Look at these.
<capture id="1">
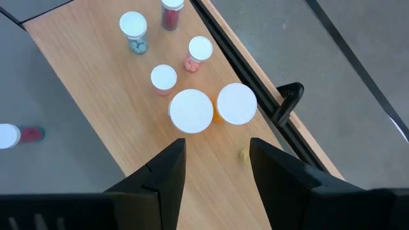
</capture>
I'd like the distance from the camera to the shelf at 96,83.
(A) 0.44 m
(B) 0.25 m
B
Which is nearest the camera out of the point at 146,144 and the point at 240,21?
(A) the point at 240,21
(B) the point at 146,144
B
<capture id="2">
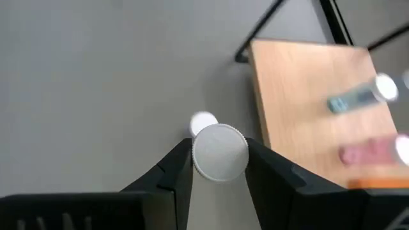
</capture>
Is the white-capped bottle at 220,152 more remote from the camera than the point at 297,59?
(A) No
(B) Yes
A
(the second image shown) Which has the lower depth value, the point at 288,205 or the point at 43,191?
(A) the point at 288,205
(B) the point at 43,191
A
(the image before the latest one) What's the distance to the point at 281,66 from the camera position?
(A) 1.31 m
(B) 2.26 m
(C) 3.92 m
A
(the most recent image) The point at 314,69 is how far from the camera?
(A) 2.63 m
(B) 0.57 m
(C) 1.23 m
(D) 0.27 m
D
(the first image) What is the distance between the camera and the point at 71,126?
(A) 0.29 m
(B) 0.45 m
A
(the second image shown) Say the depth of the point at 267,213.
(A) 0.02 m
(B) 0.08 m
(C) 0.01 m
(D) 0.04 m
B
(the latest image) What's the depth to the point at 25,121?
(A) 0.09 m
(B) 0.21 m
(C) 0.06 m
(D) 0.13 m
B
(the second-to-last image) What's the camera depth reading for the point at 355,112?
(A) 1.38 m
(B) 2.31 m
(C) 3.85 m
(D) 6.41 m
A
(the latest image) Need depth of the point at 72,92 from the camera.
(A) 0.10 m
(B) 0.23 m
B
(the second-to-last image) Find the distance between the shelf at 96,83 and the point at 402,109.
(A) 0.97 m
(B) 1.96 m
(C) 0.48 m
B
